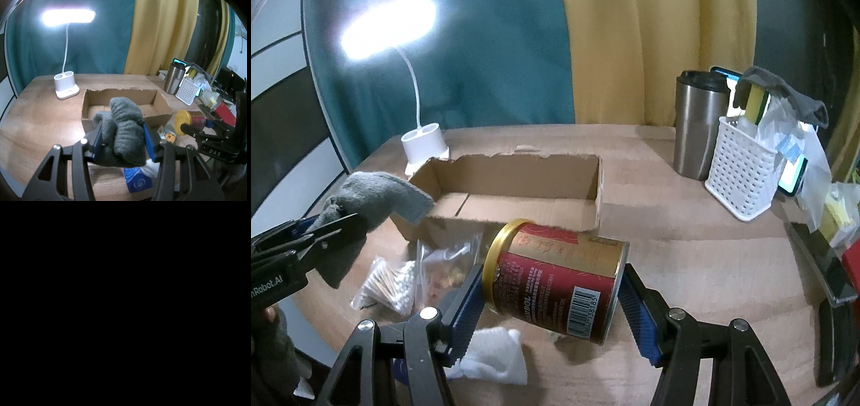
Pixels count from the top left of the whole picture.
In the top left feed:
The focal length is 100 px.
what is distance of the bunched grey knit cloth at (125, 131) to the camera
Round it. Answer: From the viewpoint of this photo, the bunched grey knit cloth at (125, 131) is 0.09 m away.
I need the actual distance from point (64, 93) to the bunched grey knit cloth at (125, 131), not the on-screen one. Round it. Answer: Between point (64, 93) and the bunched grey knit cloth at (125, 131), the distance is 0.34 m.
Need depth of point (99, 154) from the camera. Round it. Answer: Point (99, 154) sits 0.08 m from the camera.
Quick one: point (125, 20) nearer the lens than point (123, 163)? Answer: no
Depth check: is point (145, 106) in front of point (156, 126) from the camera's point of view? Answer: no
